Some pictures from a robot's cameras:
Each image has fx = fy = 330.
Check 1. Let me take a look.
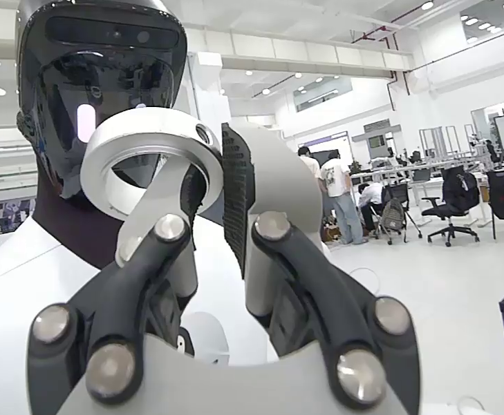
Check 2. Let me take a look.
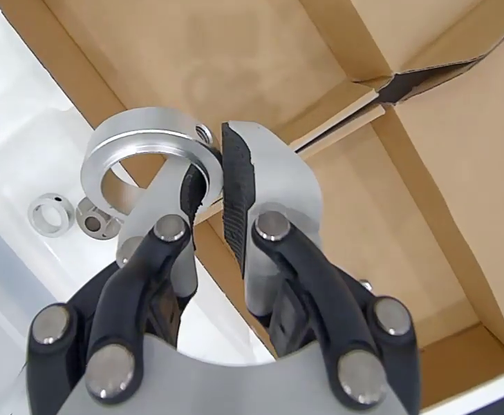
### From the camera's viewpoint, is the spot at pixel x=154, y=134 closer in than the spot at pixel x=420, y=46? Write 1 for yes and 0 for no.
1

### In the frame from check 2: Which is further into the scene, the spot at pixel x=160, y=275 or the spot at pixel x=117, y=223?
the spot at pixel x=117, y=223

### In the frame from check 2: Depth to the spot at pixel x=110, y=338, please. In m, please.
0.07 m

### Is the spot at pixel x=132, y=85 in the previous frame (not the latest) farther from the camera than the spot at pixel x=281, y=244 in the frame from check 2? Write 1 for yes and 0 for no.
1

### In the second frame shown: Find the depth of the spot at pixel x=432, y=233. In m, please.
0.37 m

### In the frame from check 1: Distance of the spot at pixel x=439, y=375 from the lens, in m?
2.13 m

